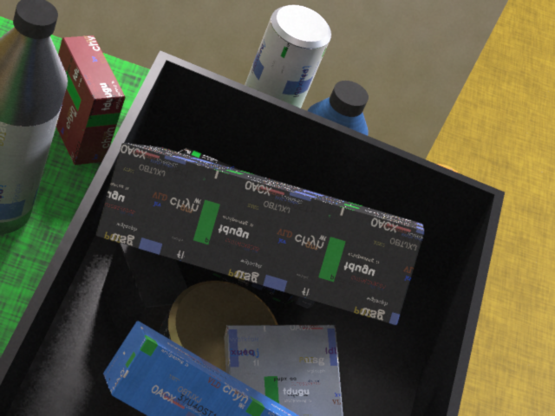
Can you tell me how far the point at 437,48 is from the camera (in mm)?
1720

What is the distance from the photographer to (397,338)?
1.279 m

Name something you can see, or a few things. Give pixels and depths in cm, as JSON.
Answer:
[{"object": "box", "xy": [261, 230], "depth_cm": 103.3}]

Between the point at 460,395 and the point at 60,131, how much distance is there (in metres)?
0.434

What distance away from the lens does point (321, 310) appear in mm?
1275

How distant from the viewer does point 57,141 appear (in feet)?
4.333

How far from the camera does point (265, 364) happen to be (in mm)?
1082

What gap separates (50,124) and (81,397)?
0.668ft

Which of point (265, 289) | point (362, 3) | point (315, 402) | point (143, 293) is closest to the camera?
point (315, 402)

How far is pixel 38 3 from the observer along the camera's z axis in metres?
1.119

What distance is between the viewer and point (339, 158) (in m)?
1.270

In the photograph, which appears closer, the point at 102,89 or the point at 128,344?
the point at 128,344

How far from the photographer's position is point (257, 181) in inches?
41.38

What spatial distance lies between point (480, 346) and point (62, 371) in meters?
1.183

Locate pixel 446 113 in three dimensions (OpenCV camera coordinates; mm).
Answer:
(192, -108, 1778)

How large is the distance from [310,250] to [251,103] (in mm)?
255

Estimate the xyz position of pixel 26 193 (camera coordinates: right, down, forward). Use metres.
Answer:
(-0.194, -0.011, 1.210)

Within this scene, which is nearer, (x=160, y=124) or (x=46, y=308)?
(x=46, y=308)
